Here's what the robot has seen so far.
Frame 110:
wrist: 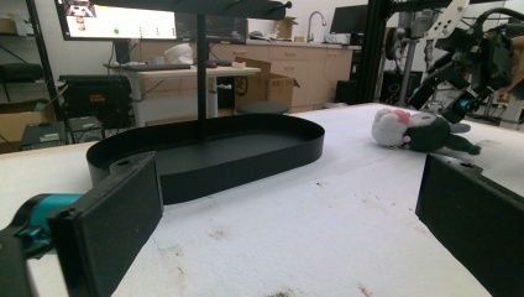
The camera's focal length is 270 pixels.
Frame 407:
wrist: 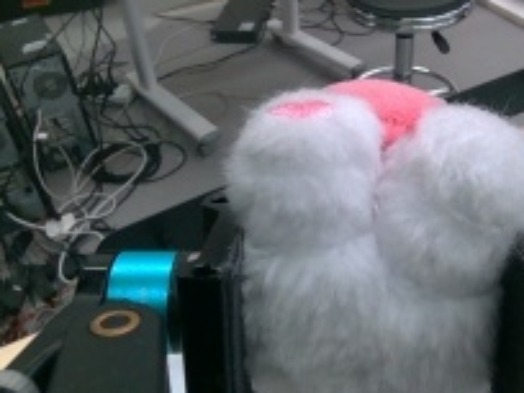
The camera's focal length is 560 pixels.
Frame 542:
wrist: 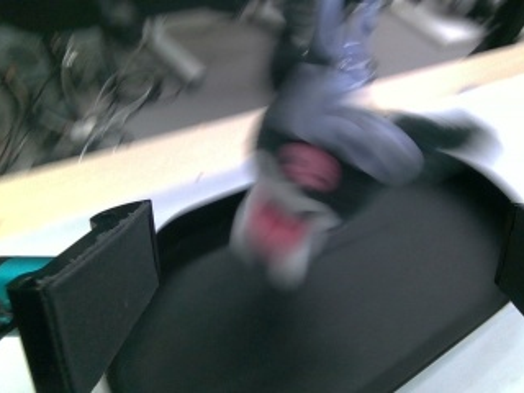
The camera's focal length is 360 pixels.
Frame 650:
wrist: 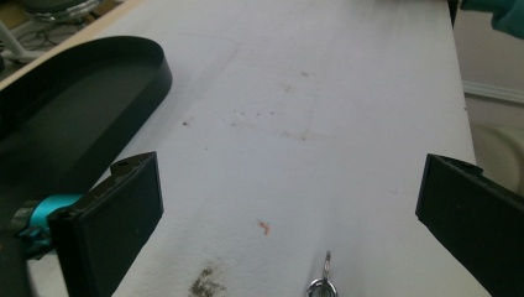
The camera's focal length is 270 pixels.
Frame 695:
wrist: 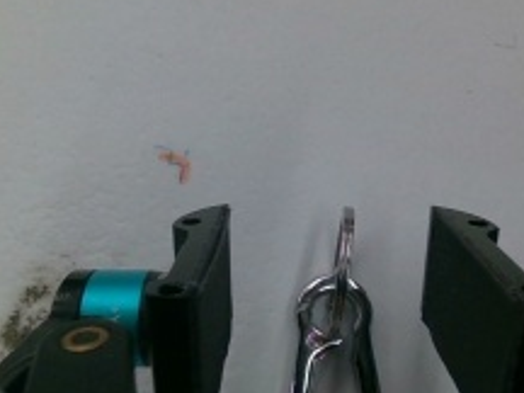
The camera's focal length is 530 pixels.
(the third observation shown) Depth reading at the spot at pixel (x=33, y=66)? 44.9 inches
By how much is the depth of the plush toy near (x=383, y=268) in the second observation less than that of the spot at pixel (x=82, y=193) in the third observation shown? 9.1 inches
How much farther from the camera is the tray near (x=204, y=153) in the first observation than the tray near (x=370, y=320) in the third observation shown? 5.0 inches
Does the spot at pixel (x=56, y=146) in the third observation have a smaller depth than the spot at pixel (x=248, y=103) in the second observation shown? Yes
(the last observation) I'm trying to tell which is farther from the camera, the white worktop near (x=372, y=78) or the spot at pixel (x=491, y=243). The white worktop near (x=372, y=78)
